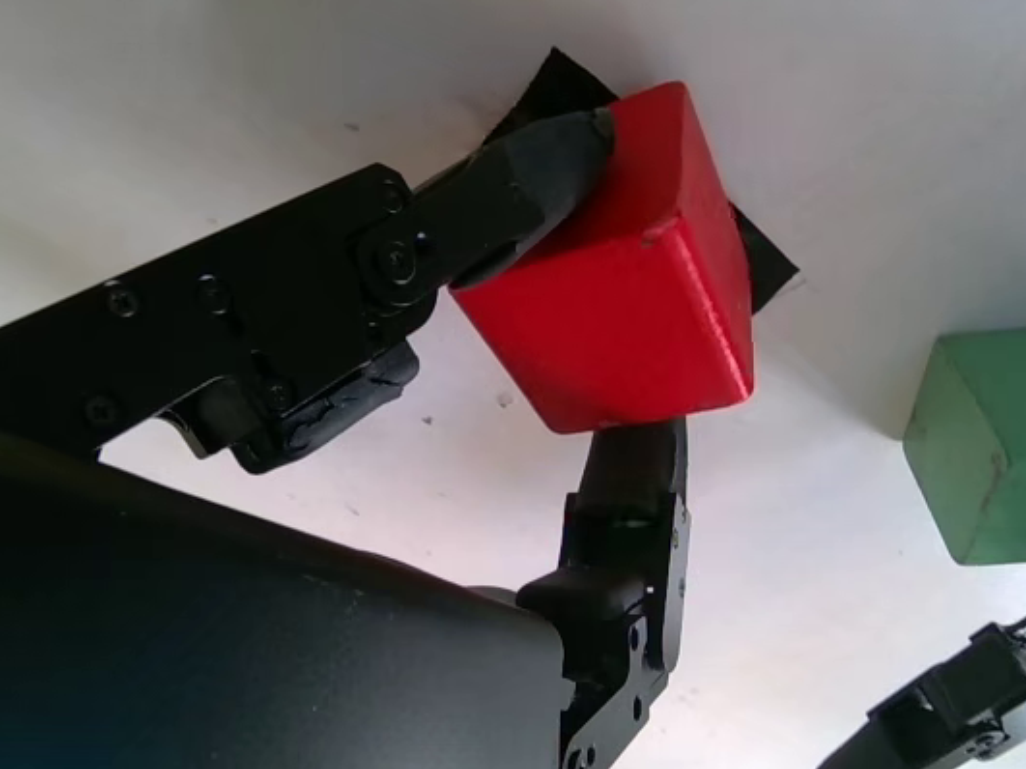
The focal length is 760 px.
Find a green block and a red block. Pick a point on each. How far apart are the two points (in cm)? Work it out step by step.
Green block: at (1005, 429), depth ≈ 17.6 cm
Red block: at (574, 317), depth ≈ 13.9 cm
Offset across the image ≈ 10.6 cm
Depth offset = 17.6 - 13.9 = 3.7 cm
Straight-line distance = √(offset across the image² + depth offset²) = √(10.6² + 3.7²) = 11.2 cm
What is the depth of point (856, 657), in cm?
32.9
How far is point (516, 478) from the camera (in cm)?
25.7
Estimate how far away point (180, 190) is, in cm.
18.5
